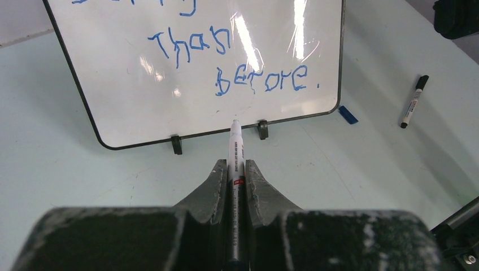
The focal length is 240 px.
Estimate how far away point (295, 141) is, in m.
0.449
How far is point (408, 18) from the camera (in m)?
0.582
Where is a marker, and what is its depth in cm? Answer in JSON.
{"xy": [423, 80], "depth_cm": 49.7}
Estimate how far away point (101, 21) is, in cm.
34.3
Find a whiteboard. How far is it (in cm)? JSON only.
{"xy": [187, 65], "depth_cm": 38.1}
